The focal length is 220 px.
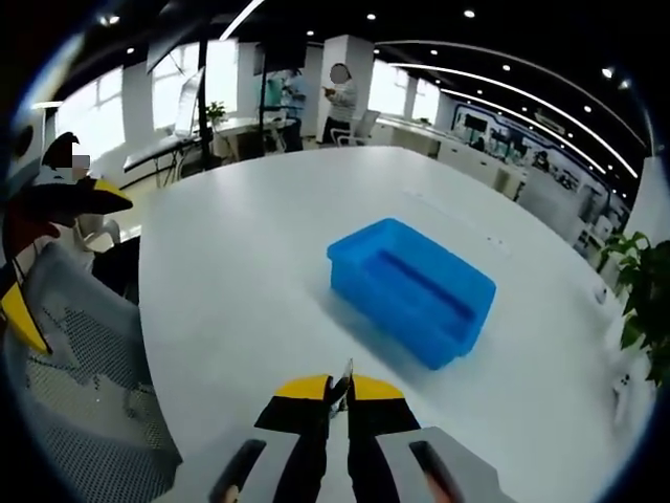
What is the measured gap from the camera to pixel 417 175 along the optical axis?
2.130ft

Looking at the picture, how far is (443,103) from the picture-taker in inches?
165.44

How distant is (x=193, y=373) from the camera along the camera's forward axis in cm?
15.6

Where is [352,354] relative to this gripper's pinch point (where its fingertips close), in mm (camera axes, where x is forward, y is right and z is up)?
(71, 9, -20)

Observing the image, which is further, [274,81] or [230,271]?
[274,81]

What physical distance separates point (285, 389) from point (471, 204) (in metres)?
0.65

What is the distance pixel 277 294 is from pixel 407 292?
152 mm

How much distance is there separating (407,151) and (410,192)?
24.70 inches

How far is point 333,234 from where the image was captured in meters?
0.34

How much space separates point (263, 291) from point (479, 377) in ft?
0.85

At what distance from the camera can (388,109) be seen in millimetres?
3965

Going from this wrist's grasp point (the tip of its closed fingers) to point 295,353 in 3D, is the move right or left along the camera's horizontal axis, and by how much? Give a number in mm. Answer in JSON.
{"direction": "left", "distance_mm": 43}

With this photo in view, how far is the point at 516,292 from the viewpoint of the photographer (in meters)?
0.28

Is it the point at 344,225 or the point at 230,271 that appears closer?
the point at 230,271

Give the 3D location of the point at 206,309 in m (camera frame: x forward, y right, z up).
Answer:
(0.211, -0.144, -0.047)

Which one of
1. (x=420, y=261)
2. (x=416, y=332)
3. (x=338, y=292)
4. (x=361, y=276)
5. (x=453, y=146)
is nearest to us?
(x=416, y=332)

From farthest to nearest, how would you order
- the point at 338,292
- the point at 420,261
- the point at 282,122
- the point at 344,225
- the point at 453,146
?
the point at 453,146
the point at 282,122
the point at 344,225
the point at 420,261
the point at 338,292

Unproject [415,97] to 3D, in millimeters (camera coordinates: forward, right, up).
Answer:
(3998, 1876, 4105)

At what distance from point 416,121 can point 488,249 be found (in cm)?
497.0

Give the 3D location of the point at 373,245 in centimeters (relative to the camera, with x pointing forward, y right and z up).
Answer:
(28.3, 4.6, 2.7)

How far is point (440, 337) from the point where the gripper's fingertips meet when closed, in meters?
0.09

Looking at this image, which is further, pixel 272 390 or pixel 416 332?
pixel 416 332

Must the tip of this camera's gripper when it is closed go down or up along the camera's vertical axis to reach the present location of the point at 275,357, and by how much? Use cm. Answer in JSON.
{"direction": "down", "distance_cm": 2.1}

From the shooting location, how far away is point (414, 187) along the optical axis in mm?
551

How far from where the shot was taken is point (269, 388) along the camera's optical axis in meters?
0.16

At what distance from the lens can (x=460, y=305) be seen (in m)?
0.25

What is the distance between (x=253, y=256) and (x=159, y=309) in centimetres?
14.6
